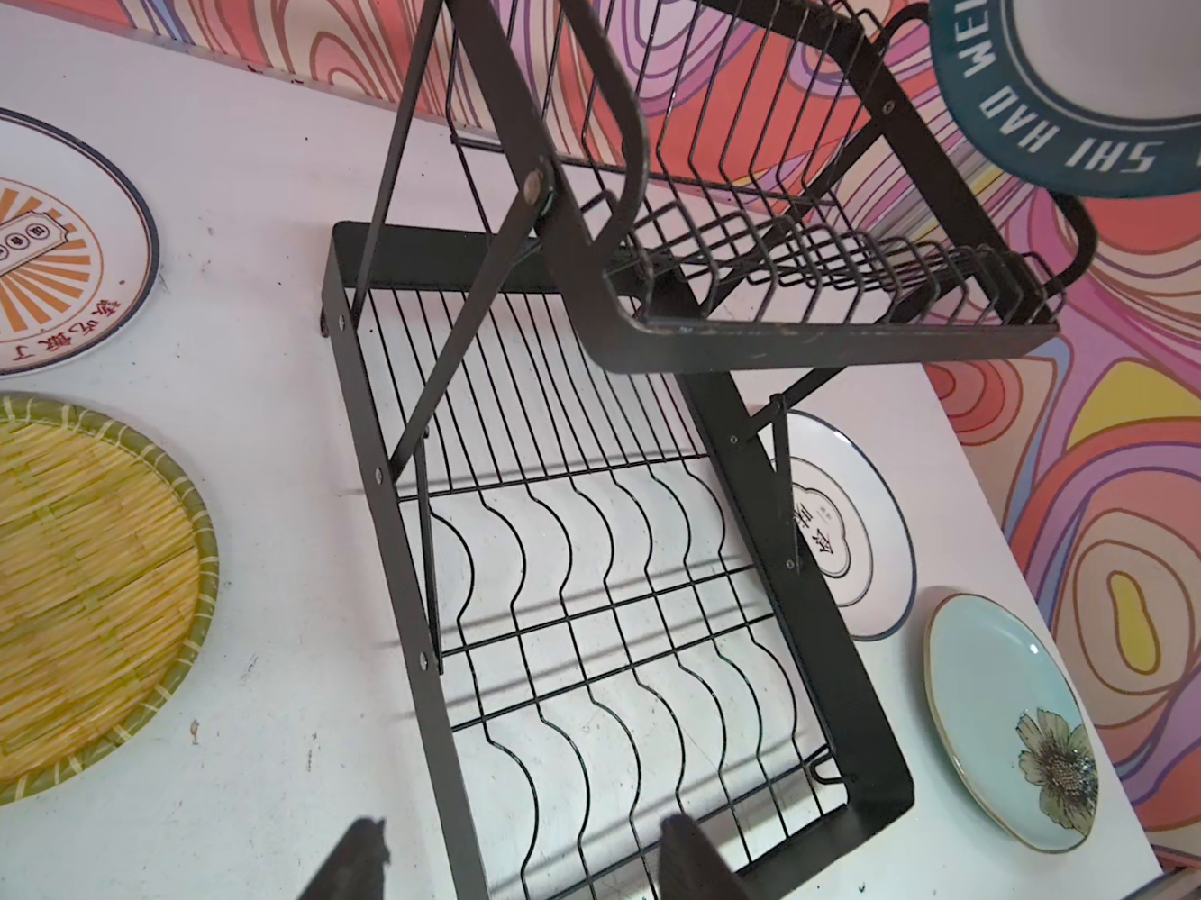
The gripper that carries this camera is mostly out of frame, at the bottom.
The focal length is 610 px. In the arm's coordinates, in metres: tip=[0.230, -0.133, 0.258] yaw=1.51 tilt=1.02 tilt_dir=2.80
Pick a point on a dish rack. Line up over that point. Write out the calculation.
Dish rack: at (640, 679)
Where the gripper would land: (306, 861)
Gap right in the picture ≈ 0.192 m
Gap up in the picture ≈ 0.097 m
Picture right, in the arm's axes = (cos(yaw), sin(yaw)) = (cos(1.51), sin(1.51)) = (0.061, 0.998)
Picture up, in the arm's axes = (-sin(yaw), cos(yaw)) = (-0.998, 0.061)
Move = gap right × picture right + gap up × picture up = 0.192 × (0.061, 0.998) + 0.097 × (-0.998, 0.061) = (-0.085, 0.198) m
New position = tip + move = (0.230, -0.133) + (-0.085, 0.198) = (0.145, 0.065) m
Length of the move = √((-0.085)² + 0.198²) = 0.215 m
Lined up to begin with (within 0.02 m)? 0.215 ≥ 0.02, so no
